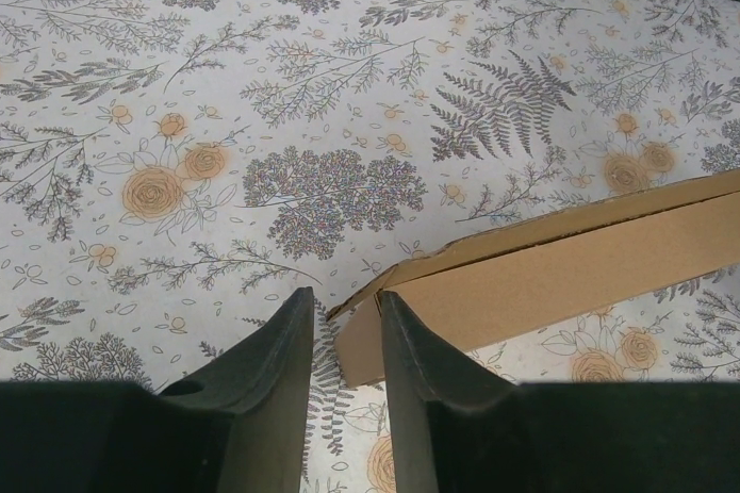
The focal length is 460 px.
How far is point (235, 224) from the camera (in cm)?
31.0
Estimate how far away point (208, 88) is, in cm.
34.7
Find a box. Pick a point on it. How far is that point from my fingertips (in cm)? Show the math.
Where the fingertips would meet: pixel (350, 300), depth ≈ 14.9 cm
Box: pixel (519, 277), depth ≈ 17.7 cm
Forward = object depth - fingertip depth = 17.7 - 14.9 = 2.8 cm
Right of the fingertips ≈ 6.5 cm
Down from the fingertips ≈ -0.5 cm
Straight-line distance = √(forward² + right² + down²) = √(2.8² + 6.5² + (-0.5)²) = 7.1 cm
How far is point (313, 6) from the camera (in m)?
0.394
